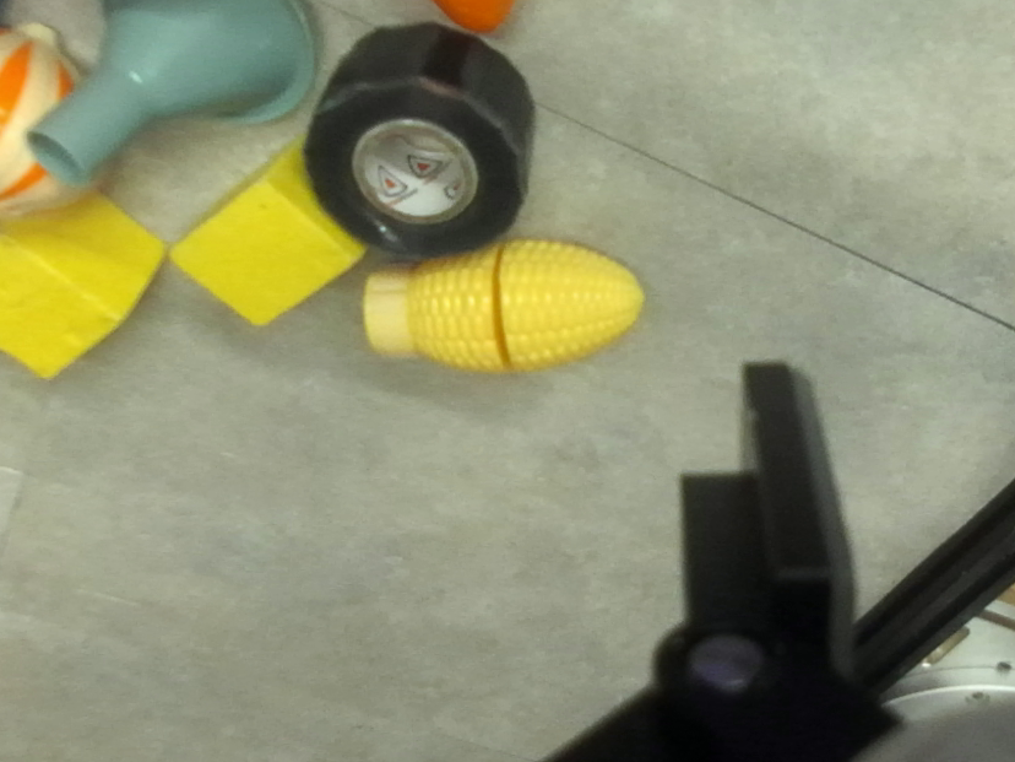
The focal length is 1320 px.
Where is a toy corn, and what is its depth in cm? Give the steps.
Pixel: (511, 307)
Opposite edges: (361, 310), (643, 301)
Apparent size = √((643 - 361)² + (310 - 301)²) = 282 px
Actual size ≈ 8.1 cm
Distance from the camera = focal length · actual size / apparent size = 1320 · 8.1 / 282 = 37.9 cm
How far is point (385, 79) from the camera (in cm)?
32.0
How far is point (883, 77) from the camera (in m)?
0.350
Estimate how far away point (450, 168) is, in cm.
34.0
